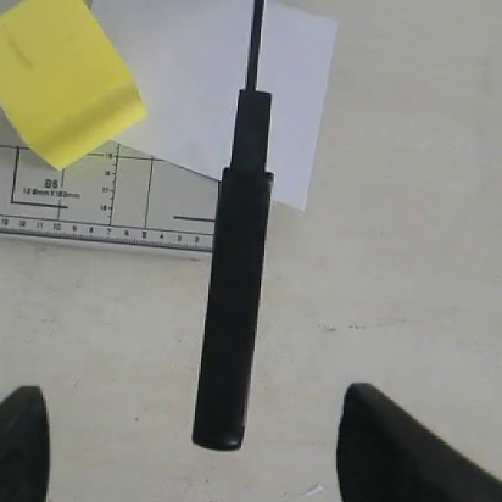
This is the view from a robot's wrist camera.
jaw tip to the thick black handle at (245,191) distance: 11.8 centimetres
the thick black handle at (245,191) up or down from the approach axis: Up
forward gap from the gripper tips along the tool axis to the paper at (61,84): 19.7 centimetres
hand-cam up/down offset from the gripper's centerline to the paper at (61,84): 5.3 centimetres up
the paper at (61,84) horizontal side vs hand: Left
